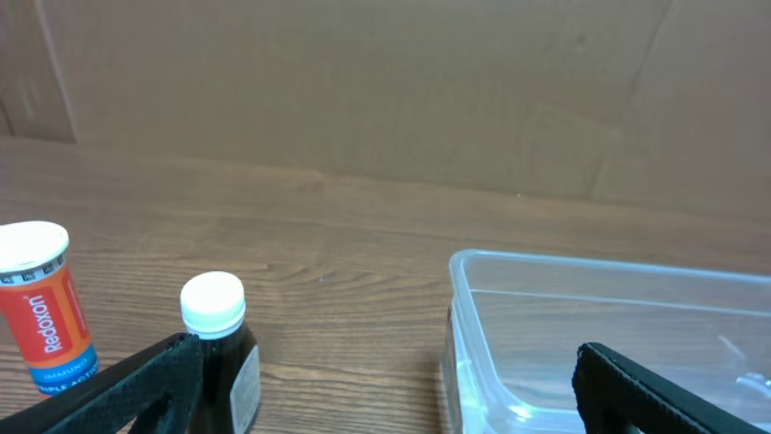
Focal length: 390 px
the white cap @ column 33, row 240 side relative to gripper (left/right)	left
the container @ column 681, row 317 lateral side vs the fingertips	right
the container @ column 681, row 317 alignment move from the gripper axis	right: 24 cm, down: 13 cm
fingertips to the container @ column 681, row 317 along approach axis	17 cm
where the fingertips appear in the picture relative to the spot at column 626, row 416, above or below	above
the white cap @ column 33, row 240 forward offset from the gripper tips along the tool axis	8 cm
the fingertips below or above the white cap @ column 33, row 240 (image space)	below
